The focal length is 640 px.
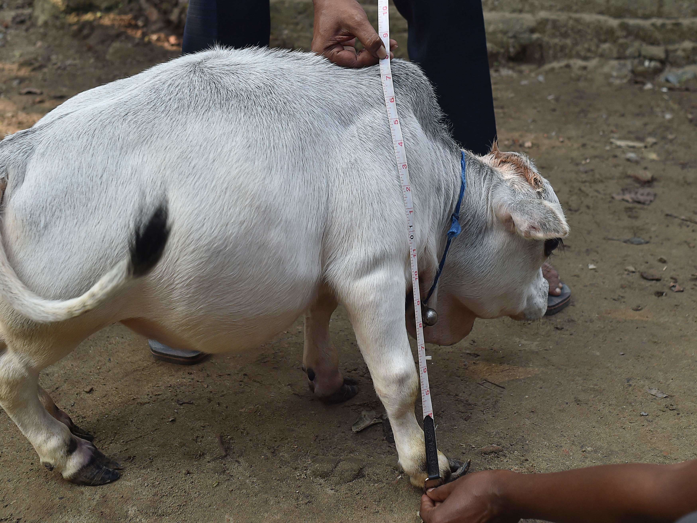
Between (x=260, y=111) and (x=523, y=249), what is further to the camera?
(x=523, y=249)

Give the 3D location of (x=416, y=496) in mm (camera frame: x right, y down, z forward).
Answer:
(259, 897, 2449)

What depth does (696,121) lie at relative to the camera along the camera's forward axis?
19.9 ft

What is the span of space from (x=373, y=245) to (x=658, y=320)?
227cm

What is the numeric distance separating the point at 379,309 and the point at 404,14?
6.81 ft

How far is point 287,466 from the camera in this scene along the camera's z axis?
2.59 meters

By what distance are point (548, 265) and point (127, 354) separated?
2.53m

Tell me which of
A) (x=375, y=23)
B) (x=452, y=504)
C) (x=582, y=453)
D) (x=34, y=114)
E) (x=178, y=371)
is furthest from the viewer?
(x=375, y=23)

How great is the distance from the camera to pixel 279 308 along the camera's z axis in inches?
89.1

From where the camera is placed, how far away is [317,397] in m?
3.03

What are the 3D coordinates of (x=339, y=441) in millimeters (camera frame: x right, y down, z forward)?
(-39, 777, 2767)

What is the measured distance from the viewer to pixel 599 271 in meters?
4.19

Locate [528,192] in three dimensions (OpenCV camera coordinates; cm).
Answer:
(73, -28, 262)

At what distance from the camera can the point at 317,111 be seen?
2.33m

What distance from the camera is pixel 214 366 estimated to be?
329cm

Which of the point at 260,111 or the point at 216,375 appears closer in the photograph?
the point at 260,111

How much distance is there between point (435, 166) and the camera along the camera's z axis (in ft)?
8.47

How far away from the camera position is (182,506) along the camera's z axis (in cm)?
234

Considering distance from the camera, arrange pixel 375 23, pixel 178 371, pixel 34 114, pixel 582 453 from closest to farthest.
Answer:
1. pixel 582 453
2. pixel 178 371
3. pixel 34 114
4. pixel 375 23

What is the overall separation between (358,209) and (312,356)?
1000 mm

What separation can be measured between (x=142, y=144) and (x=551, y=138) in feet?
14.8

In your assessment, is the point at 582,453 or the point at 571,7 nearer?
the point at 582,453

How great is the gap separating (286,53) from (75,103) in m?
0.84
